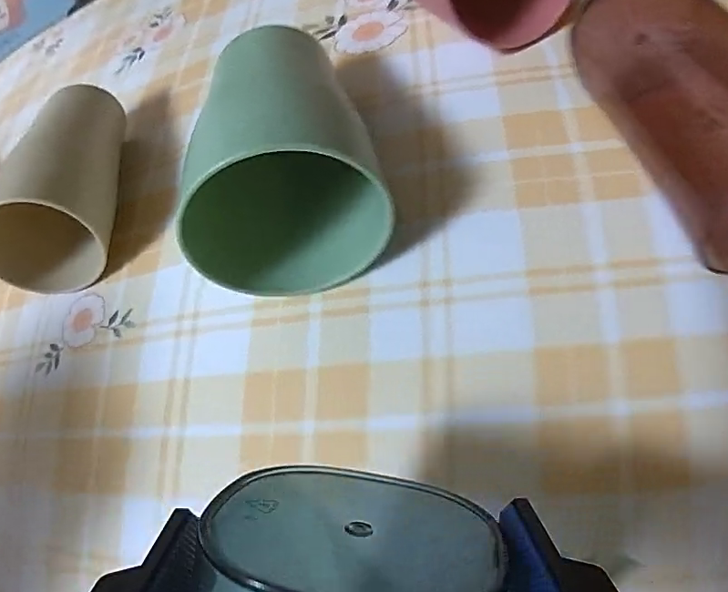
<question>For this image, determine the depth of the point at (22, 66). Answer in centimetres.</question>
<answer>46.7 cm or so.</answer>
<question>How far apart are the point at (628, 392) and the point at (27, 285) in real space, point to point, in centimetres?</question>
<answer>Estimated: 28.0 cm.</answer>
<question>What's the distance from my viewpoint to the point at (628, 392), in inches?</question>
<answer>The depth is 6.4 in.</answer>
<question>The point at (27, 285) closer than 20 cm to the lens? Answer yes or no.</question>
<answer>No</answer>
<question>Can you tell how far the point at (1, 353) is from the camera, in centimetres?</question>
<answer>Estimated at 27.7 cm.</answer>
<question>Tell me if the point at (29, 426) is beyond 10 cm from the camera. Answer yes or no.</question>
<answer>Yes</answer>
